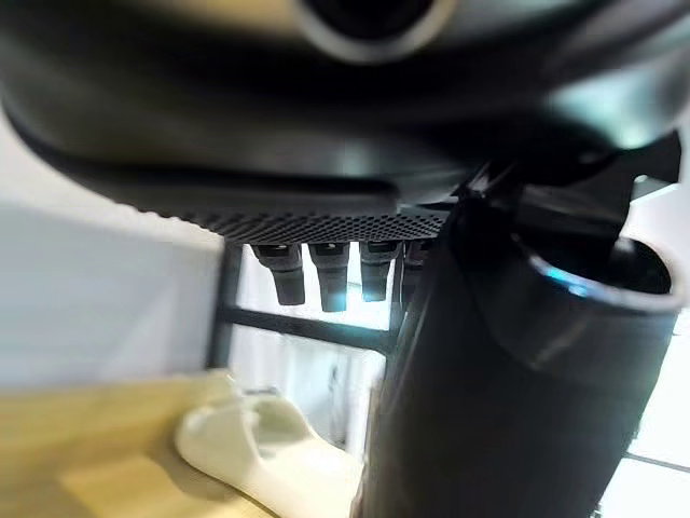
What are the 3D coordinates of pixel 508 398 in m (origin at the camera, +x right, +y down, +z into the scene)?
(0.029, 0.025, 0.064)

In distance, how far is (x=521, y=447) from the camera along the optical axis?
6.4cm

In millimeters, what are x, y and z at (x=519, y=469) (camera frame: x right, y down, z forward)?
(32, 40, 65)

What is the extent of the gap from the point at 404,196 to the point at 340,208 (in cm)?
1.3

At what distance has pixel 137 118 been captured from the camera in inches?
1.97

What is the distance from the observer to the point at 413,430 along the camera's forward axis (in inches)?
2.87

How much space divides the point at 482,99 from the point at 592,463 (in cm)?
7.0

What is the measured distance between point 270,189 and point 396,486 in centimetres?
7.3

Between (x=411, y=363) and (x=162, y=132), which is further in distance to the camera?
(x=411, y=363)

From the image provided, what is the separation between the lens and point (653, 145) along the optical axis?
59 millimetres

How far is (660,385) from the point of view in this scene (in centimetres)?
6.2

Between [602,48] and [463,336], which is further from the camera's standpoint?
[463,336]

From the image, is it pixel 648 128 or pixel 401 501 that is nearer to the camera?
pixel 648 128

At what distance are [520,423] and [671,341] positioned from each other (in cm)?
3.3

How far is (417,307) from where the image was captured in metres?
0.072

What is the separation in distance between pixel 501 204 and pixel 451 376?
0.117ft

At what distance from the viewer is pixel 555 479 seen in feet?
0.212

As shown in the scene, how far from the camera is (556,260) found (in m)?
0.063

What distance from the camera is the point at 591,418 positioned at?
6.2 centimetres

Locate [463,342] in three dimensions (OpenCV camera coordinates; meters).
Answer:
(0.021, 0.014, 0.066)

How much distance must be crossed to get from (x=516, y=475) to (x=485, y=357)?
0.081 ft
